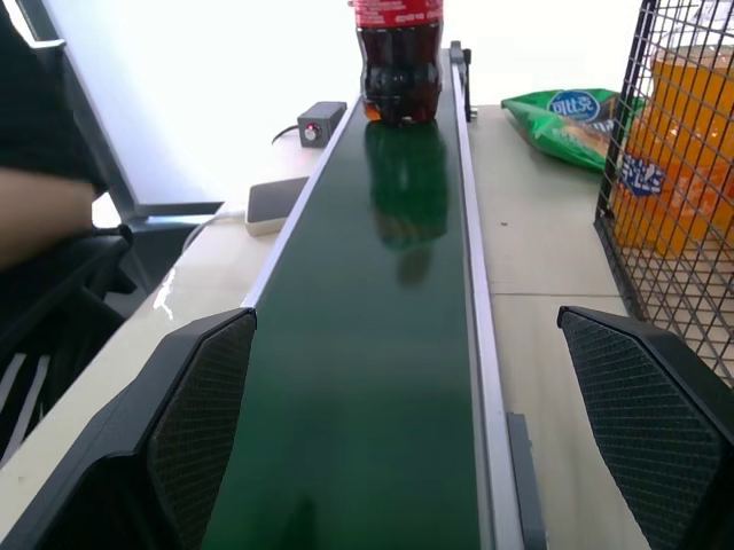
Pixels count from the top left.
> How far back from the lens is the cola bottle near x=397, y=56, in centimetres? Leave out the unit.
32.9
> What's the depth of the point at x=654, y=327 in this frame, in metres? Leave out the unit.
0.080
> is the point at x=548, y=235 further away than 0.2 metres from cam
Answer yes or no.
Yes
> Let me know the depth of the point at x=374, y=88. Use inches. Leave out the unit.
13.6
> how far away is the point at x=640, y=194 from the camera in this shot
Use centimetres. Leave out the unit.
27.8
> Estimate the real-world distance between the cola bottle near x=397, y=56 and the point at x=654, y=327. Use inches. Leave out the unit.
11.9
